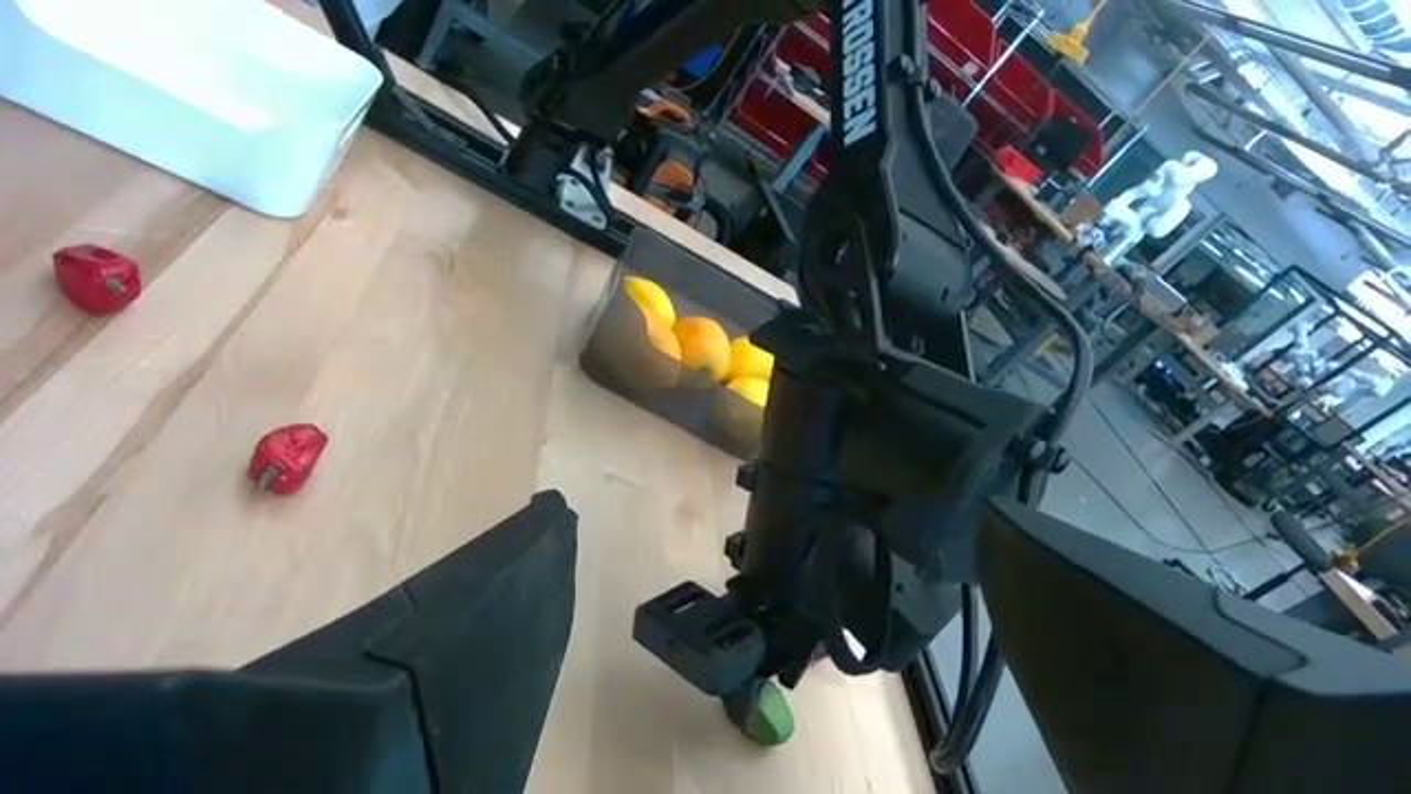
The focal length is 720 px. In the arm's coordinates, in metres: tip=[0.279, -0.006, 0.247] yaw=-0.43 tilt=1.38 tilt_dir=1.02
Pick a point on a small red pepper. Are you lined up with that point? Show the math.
Small red pepper: at (292, 444)
Spot straight below the gripper: below the image
Offset right in the image ~ -0.112 m
Offset up in the image ~ 0.193 m
Image right, in the arm's axes = (cos(yaw), sin(yaw)) = (cos(-0.43), sin(-0.43)) = (0.909, -0.417)
Image up, in the arm's axes = (-sin(yaw), cos(yaw)) = (0.417, 0.909)
Move = offset right * image right + offset up * image up = -0.112 * (0.909, -0.417) + 0.193 * (0.417, 0.909) = (-0.021, 0.222) m
Target = tip + move = (0.279, -0.006) + (-0.021, 0.222) = (0.258, 0.216) m
Length of the move = sqrt((-0.021)**2 + 0.222**2) = 0.223 m
Lined up (within 0.02 m)? 0.223 >= 0.02, so no
